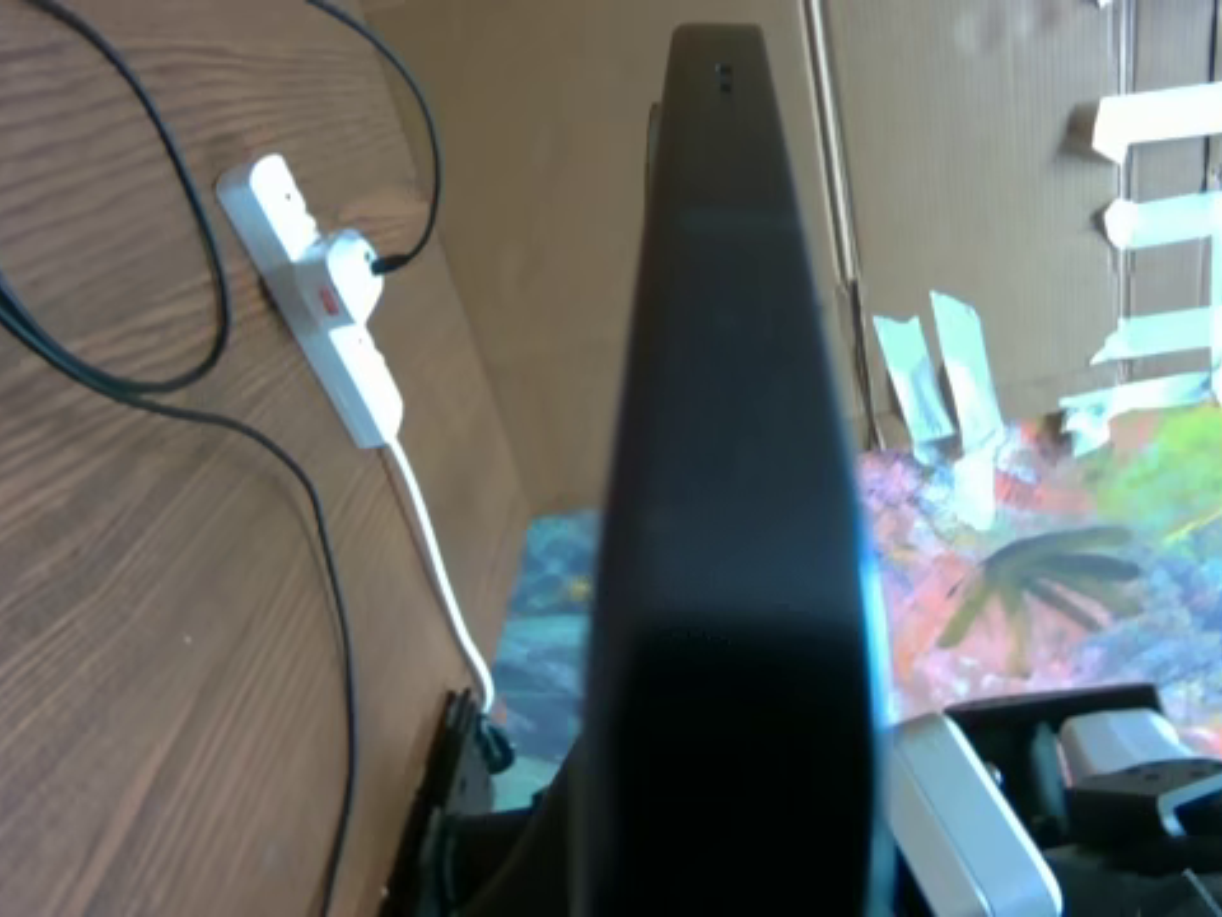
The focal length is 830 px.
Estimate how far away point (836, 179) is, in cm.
90.2
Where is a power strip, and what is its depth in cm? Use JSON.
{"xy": [324, 284], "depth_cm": 51.7}
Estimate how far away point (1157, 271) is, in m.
0.95
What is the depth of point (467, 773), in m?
0.07
